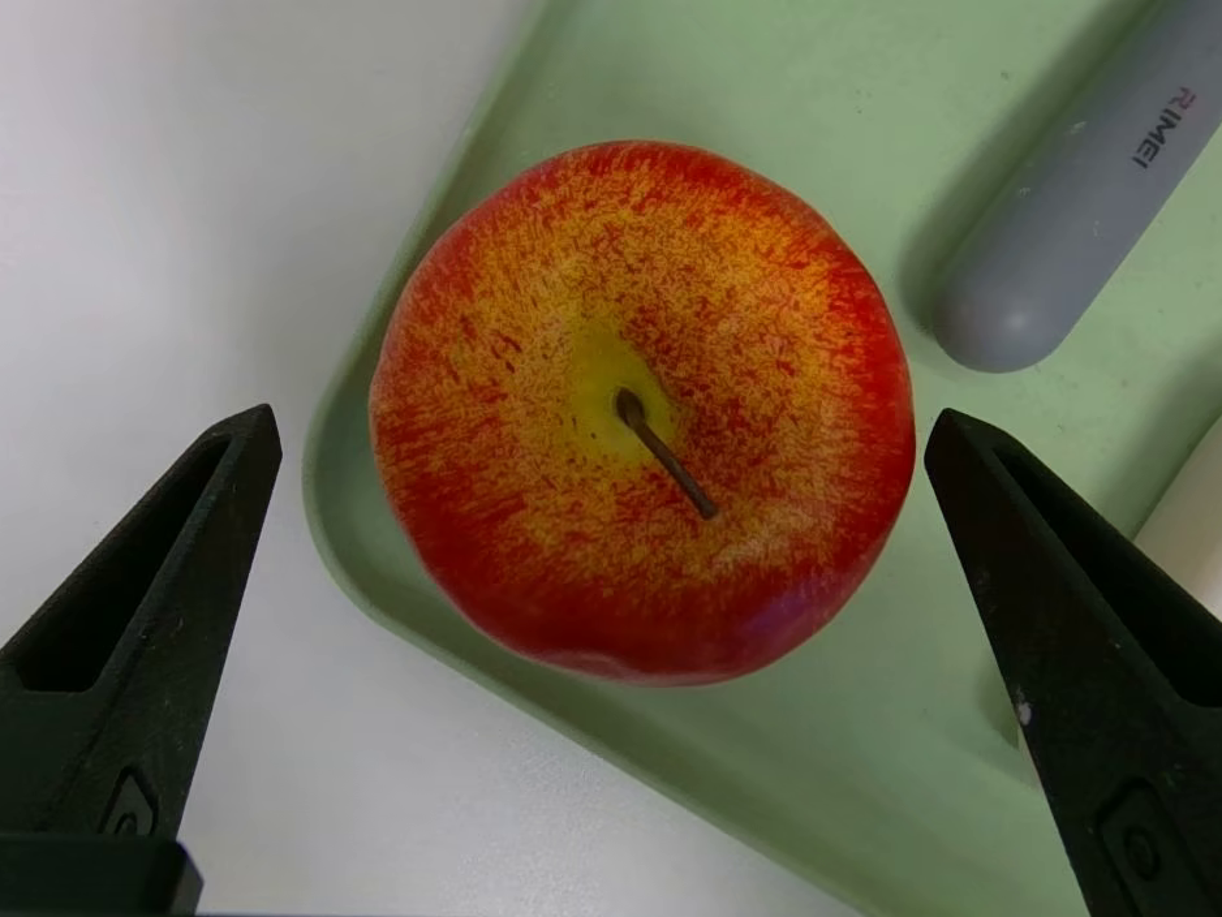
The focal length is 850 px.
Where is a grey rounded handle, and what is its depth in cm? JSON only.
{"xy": [1092, 196], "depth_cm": 13.9}
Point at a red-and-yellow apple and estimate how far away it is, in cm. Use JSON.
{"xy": [644, 410], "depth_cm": 11.3}
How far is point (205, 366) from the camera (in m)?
0.186
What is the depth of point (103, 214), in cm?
18.5
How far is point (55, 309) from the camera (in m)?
0.188
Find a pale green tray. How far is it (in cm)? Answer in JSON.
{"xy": [859, 783], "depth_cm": 17.5}
